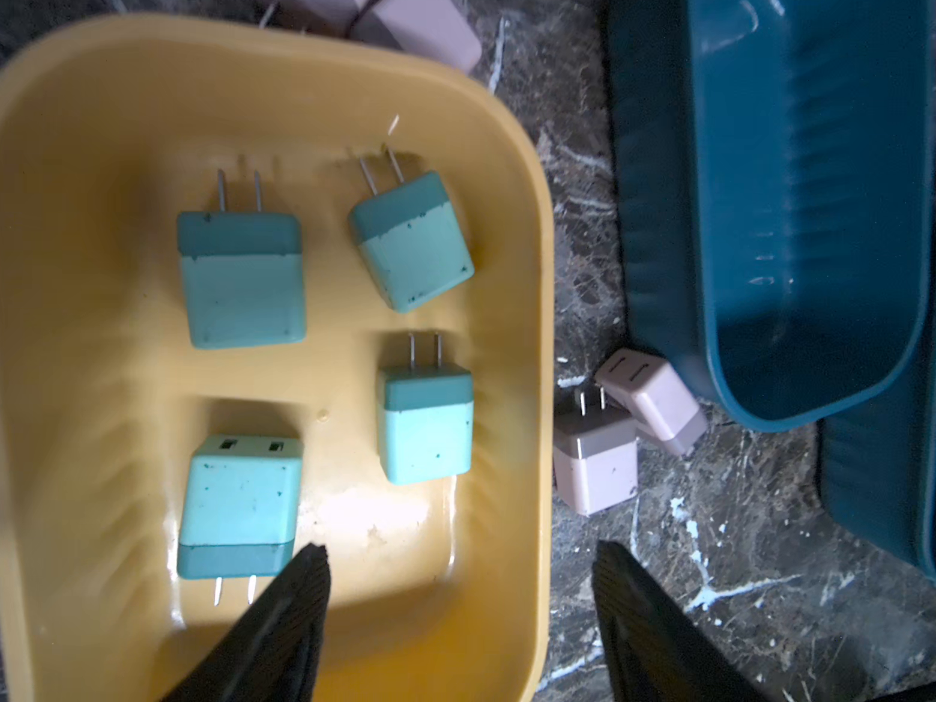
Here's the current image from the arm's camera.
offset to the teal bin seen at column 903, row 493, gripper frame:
281 mm right / 110 mm down / 121 mm forward
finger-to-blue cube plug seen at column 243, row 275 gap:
119 mm
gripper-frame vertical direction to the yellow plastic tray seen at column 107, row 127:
up
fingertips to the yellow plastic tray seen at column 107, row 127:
164 mm
